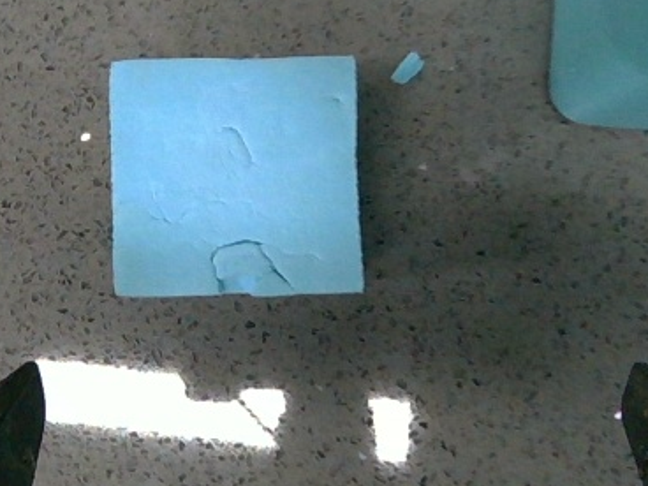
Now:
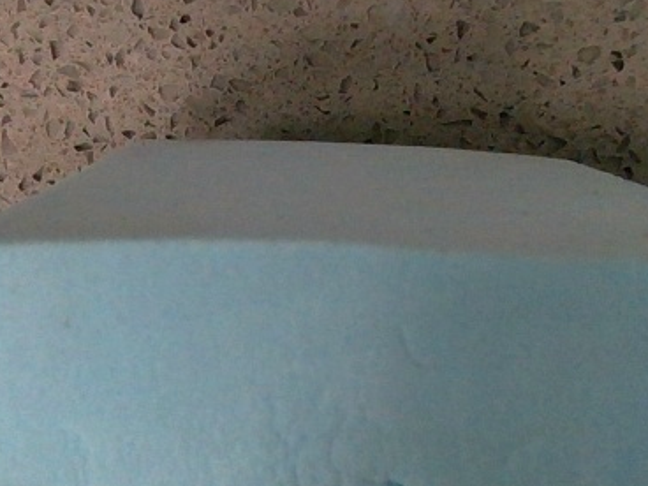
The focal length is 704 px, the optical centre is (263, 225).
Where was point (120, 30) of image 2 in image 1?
out of view
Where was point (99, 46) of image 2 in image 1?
out of view
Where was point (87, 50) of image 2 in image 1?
out of view
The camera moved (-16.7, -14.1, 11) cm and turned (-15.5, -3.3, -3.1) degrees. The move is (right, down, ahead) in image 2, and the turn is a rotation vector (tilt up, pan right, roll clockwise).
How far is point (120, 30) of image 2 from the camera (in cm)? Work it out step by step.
Match in image 1: out of view, so can't triangulate
Depth ≈ 11.1 cm
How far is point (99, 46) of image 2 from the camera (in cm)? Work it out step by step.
Match in image 1: out of view, so can't triangulate
Depth ≈ 11.2 cm
